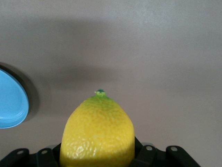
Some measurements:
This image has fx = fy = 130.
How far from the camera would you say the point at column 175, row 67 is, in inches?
About 13.1 in

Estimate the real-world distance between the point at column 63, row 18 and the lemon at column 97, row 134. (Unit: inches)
About 11.2 in

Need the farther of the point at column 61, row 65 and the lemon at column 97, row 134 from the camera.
The point at column 61, row 65

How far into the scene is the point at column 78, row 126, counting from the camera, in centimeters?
About 9.2 cm

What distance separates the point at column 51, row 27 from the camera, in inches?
About 11.7 in

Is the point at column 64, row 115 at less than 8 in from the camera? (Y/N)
N

